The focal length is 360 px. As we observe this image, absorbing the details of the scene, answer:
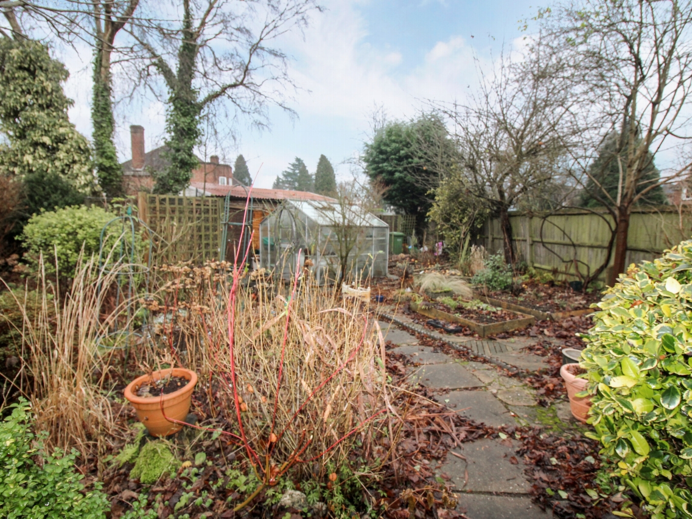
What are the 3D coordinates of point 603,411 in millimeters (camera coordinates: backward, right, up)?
(-1514, 1124, -661)

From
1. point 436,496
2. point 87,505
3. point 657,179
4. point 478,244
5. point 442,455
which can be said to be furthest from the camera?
point 478,244

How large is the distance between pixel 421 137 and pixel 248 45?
6.87 meters

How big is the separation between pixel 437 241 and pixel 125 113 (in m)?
10.4

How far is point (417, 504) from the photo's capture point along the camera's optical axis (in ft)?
5.75

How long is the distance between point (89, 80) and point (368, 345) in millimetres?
11672

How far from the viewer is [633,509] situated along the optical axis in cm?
173

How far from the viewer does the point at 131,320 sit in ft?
9.19

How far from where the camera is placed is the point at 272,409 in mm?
1916

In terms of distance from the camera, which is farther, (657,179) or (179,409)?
(657,179)

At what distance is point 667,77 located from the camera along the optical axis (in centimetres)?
541

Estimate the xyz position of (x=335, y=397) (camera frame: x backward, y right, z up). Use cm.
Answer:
(-168, -5, -65)

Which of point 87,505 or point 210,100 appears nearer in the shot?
point 87,505

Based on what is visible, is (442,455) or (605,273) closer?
(442,455)

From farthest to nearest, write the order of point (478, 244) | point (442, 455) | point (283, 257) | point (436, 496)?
point (478, 244) > point (283, 257) > point (442, 455) > point (436, 496)

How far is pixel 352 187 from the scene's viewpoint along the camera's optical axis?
792 cm

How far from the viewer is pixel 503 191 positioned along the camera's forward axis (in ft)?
25.9

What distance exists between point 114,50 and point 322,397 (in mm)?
3571

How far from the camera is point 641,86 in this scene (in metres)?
5.69

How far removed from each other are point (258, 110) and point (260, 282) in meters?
11.5

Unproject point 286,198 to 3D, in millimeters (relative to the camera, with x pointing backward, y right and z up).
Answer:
(-7506, -1227, 1288)

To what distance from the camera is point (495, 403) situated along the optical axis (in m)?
2.88

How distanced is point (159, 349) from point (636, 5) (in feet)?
26.1
